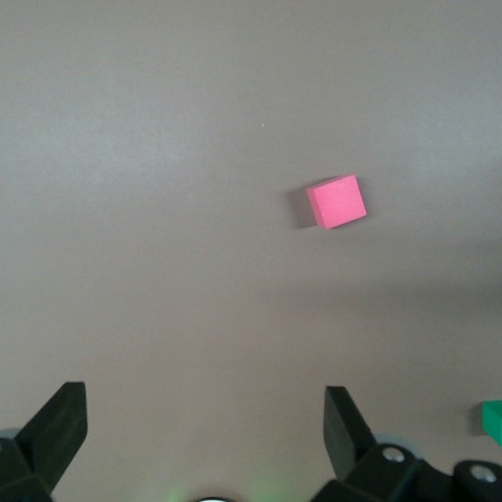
> I need the width of the pink cube. Use a full sentence.
The breadth of the pink cube is about 6.7 cm.
> I want to know how far the pink cube is from the camera. Use a full sentence.
The camera is separated from the pink cube by 56.1 cm.
